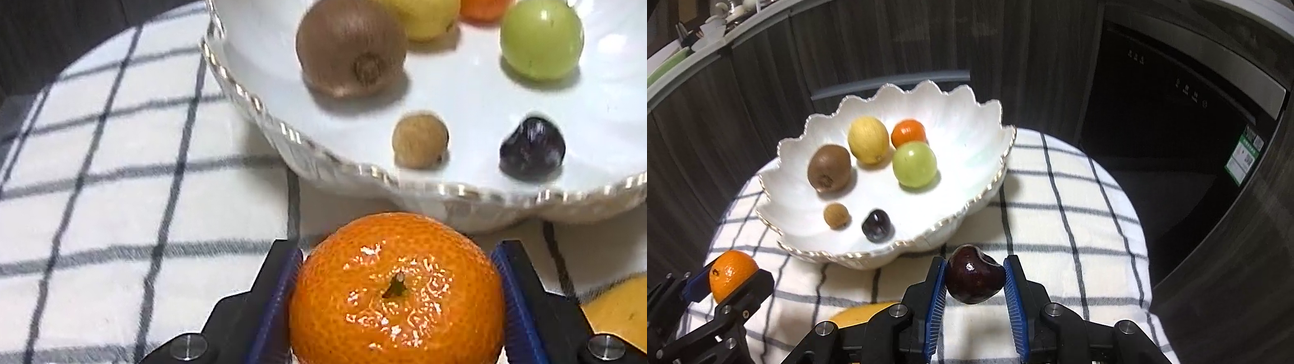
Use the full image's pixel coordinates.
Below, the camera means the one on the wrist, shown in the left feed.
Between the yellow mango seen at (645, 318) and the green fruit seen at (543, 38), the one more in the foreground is the yellow mango.
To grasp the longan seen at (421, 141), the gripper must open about 1.0 inches.
